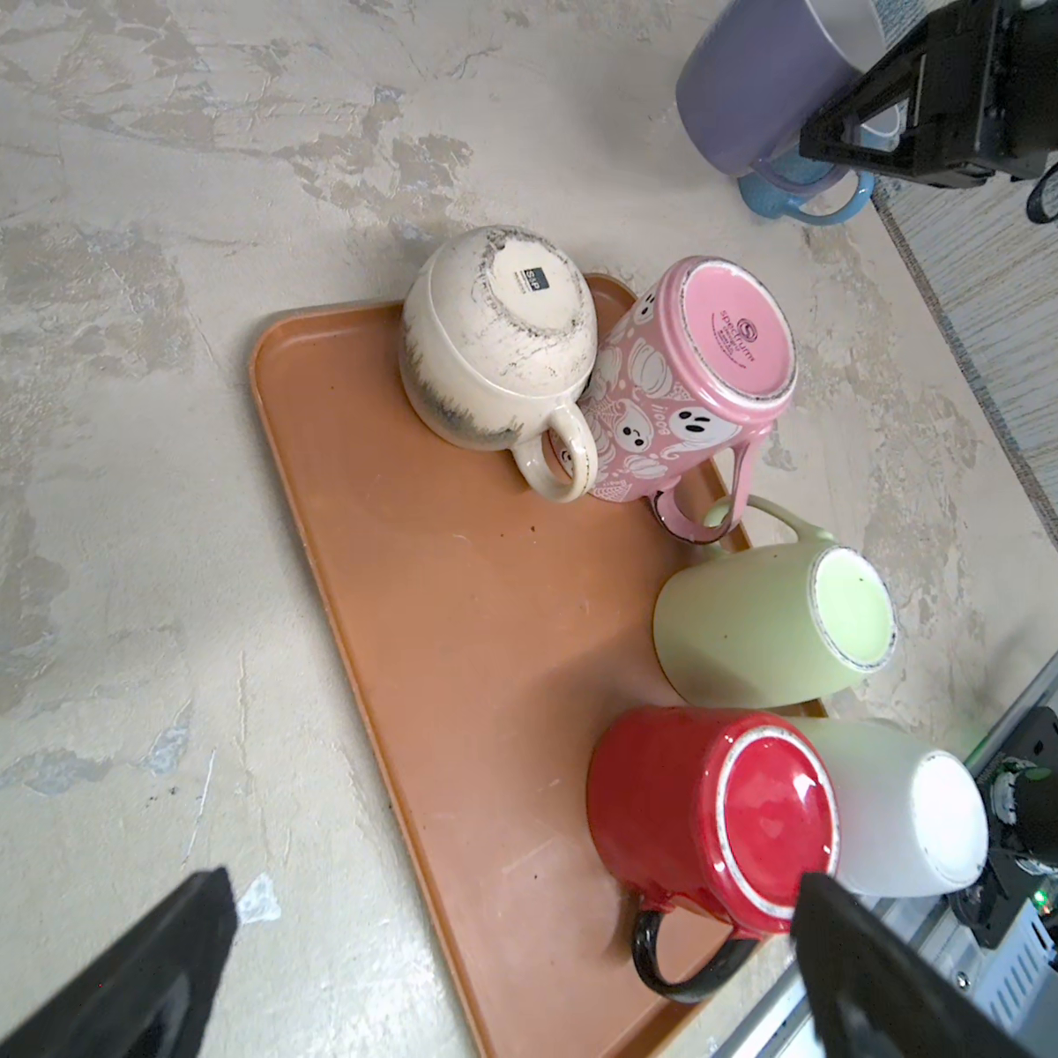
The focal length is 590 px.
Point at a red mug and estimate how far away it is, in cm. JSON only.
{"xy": [714, 817], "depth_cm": 24.0}
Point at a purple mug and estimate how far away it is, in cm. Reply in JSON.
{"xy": [778, 56], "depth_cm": 31.4}
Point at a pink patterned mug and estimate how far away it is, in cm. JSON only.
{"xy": [690, 387], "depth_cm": 27.0}
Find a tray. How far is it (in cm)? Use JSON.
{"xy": [490, 592], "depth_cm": 32.1}
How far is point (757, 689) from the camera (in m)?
0.31
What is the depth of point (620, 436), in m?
0.32
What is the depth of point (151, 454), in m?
0.28
